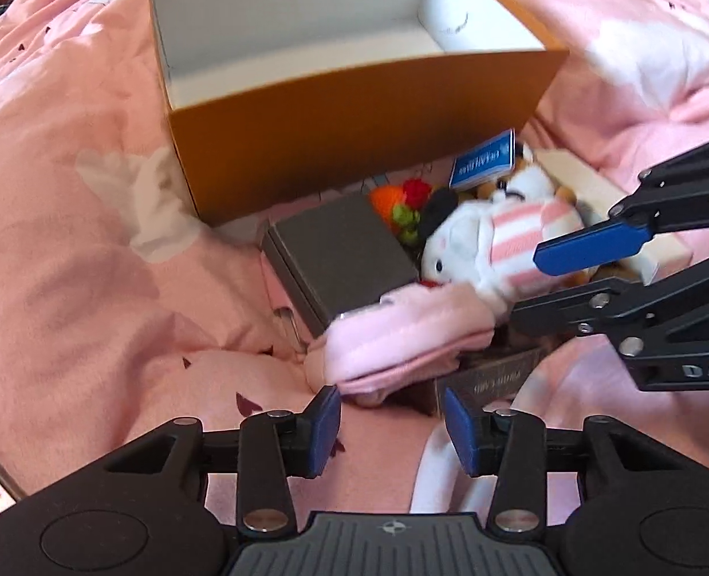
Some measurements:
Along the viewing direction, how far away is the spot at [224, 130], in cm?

I'd say 20.0 centimeters.

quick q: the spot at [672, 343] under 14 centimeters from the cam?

yes

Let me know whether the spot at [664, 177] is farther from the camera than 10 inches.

no

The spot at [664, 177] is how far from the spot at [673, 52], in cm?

~27.7 centimeters

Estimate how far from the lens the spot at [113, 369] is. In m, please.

0.155 meters from the camera.

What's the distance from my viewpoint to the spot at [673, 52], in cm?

Depth: 27.3 centimeters.

